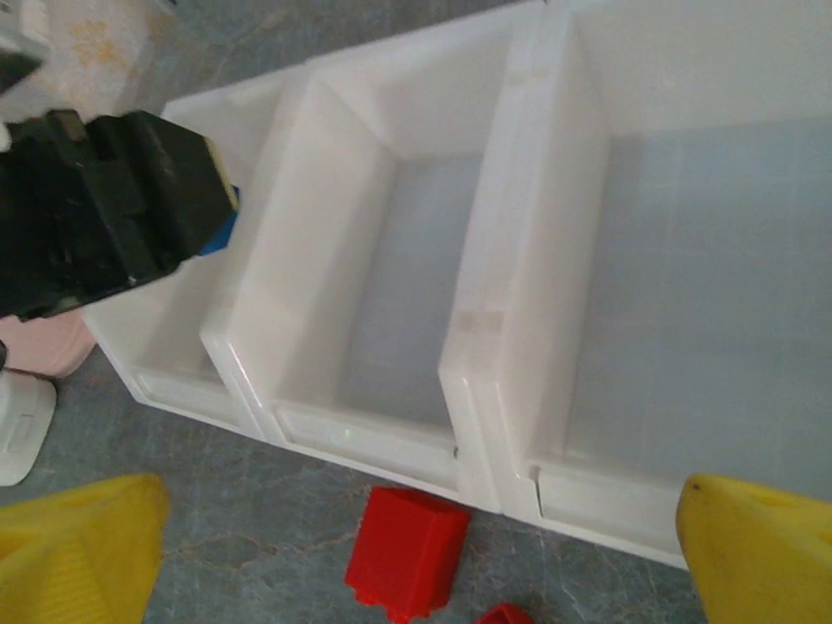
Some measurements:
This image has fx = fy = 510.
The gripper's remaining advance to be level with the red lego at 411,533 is 2.6 inches.
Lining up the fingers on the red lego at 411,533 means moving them 0.2 inches left and 3.5 inches down.
